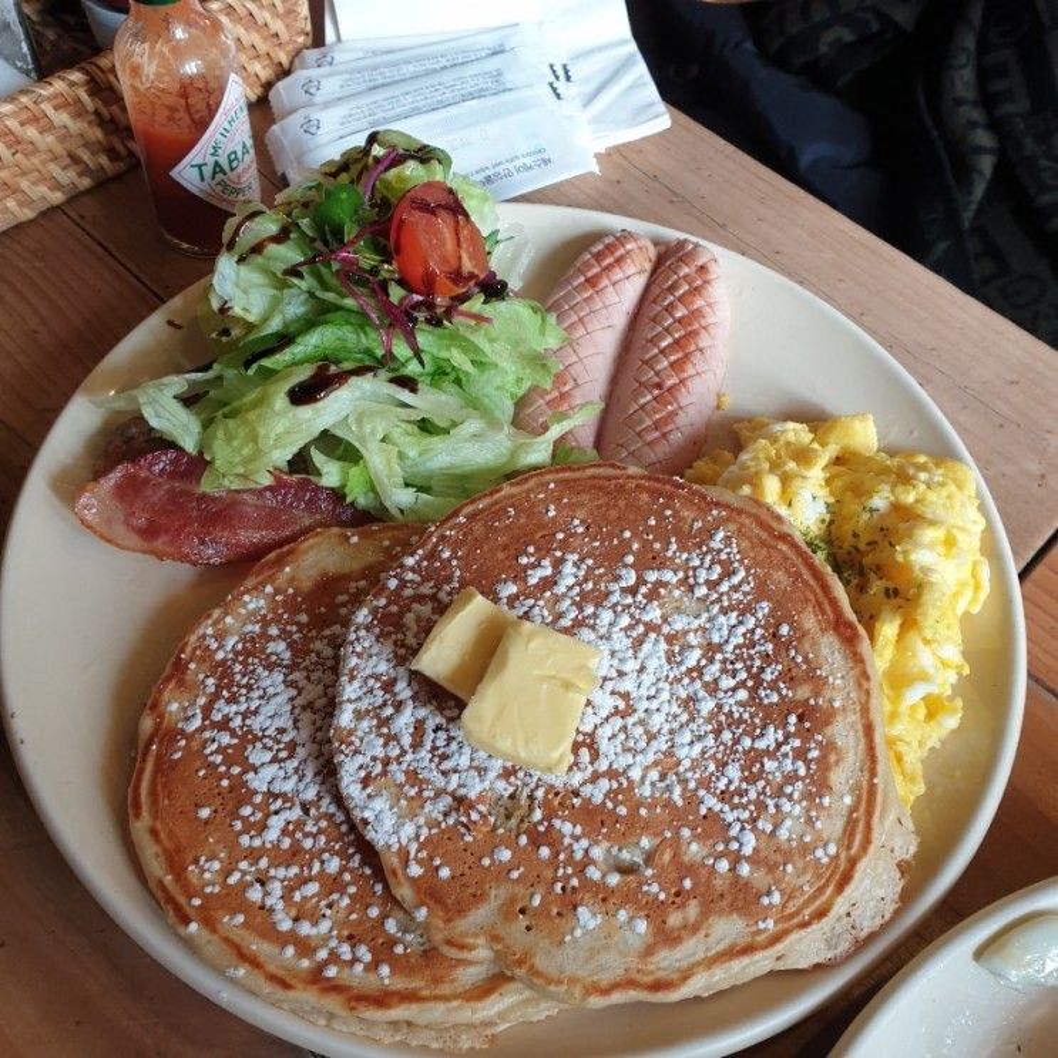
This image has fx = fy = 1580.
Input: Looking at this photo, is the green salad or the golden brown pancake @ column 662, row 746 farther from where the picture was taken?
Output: green salad
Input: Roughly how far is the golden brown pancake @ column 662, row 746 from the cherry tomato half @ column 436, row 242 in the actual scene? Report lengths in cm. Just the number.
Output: 15.3
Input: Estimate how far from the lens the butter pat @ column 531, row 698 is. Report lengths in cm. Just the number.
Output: 36.3
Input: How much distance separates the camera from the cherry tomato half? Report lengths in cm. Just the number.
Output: 43.3
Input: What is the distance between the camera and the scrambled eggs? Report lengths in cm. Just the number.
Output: 42.2
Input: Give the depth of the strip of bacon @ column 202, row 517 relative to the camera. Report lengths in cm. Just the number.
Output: 43.5
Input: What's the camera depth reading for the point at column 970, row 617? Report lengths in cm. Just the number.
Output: 42.3
